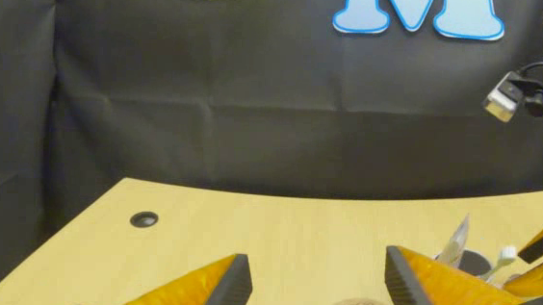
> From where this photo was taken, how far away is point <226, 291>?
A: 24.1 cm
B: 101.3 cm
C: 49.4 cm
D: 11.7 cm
D
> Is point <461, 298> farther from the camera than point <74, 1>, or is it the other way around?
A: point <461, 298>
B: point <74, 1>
B
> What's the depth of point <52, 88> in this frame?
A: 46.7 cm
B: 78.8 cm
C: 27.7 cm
B
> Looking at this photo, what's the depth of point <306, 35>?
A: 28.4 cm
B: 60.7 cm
B
